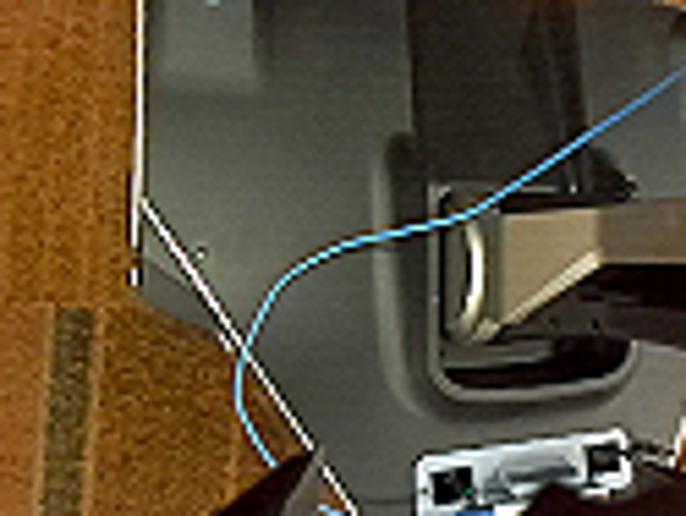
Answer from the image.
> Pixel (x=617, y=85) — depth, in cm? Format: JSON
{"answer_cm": 50.6}
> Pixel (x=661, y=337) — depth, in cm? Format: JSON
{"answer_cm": 24.2}
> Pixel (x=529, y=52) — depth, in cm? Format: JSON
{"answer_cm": 51.6}
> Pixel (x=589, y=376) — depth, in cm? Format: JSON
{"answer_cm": 42.8}
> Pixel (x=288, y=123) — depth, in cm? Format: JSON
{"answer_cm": 41.4}
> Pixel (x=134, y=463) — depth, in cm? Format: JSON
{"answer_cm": 66.8}
